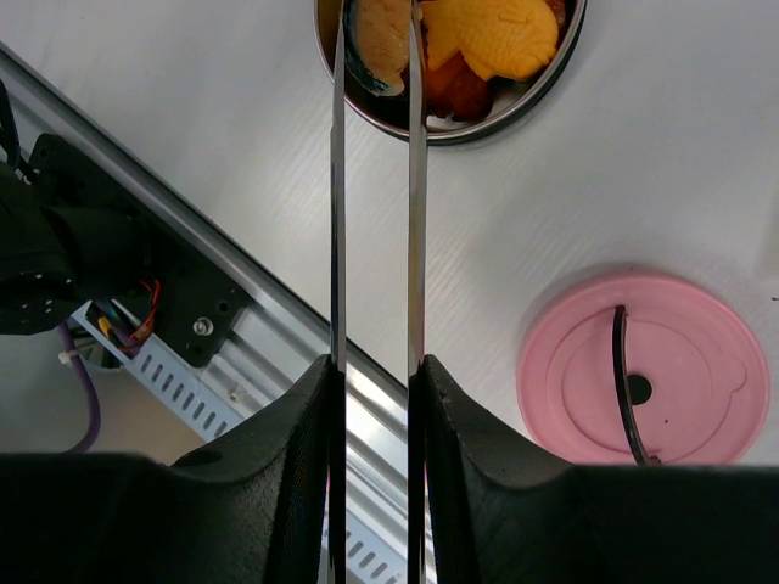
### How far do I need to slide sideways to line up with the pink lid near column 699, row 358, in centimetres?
16.1 cm to the right

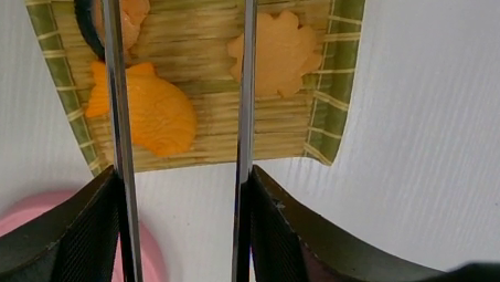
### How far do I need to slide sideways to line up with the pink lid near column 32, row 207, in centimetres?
8.9 cm to the left

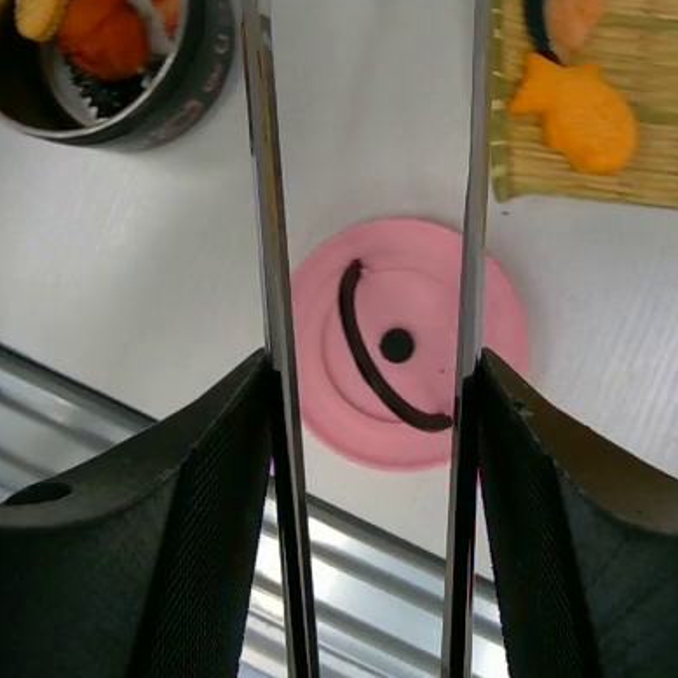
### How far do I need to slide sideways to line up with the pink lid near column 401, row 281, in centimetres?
1.0 cm to the right

